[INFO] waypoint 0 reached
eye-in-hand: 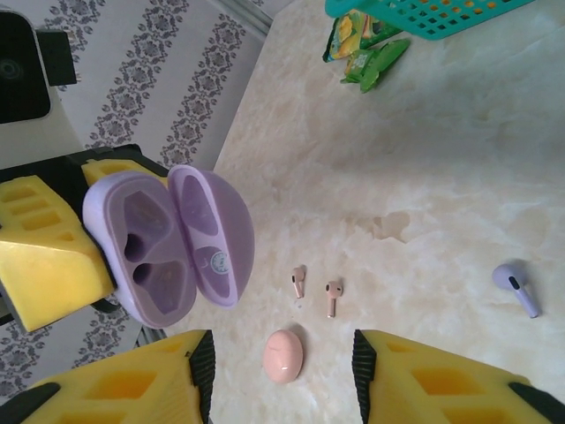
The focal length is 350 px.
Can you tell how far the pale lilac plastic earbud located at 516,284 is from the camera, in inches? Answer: 7.6 inches
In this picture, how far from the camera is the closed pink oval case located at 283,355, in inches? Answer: 12.7 inches
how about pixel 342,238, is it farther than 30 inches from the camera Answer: no
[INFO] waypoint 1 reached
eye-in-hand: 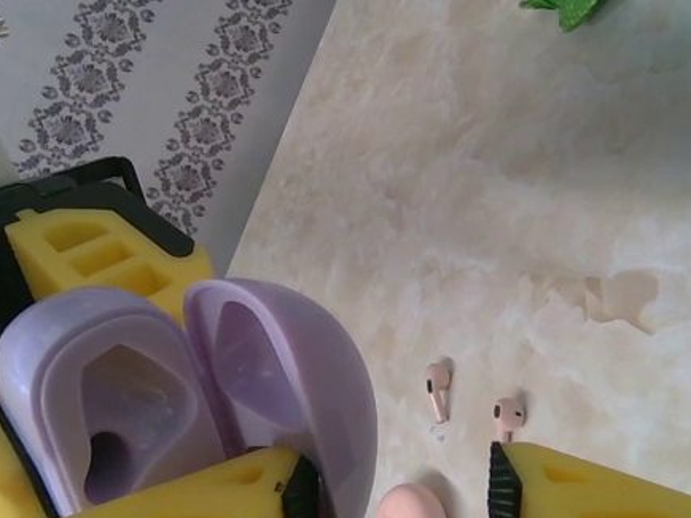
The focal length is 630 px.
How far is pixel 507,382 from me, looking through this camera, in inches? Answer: 12.4 inches
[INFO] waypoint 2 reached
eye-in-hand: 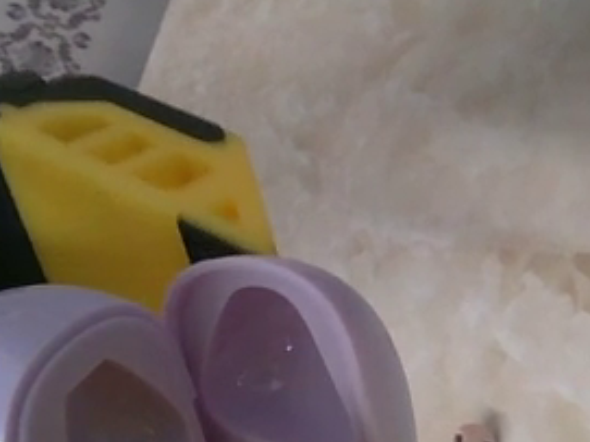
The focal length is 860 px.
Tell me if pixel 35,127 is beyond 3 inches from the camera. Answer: yes
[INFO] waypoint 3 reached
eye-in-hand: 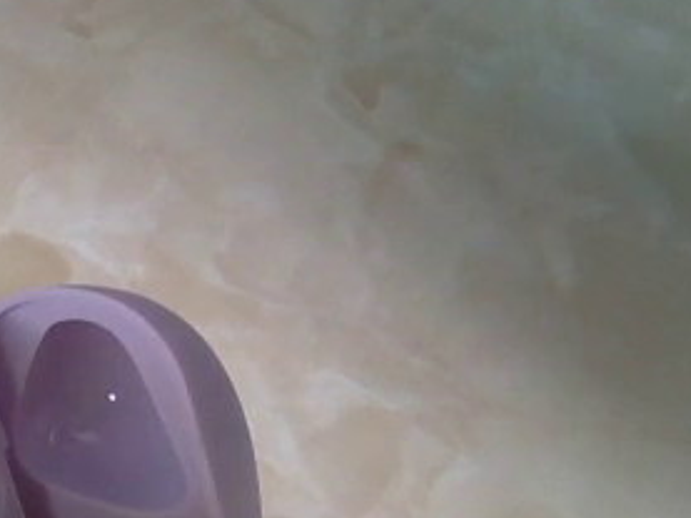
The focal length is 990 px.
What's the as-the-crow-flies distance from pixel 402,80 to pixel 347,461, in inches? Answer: 4.0 inches
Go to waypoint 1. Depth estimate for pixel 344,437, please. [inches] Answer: 3.2 inches
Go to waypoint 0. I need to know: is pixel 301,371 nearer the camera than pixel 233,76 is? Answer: yes
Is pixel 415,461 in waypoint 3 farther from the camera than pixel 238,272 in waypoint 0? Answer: yes
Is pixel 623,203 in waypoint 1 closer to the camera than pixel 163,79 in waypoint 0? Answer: yes
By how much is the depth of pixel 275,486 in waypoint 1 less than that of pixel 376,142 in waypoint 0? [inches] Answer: 10.8 inches
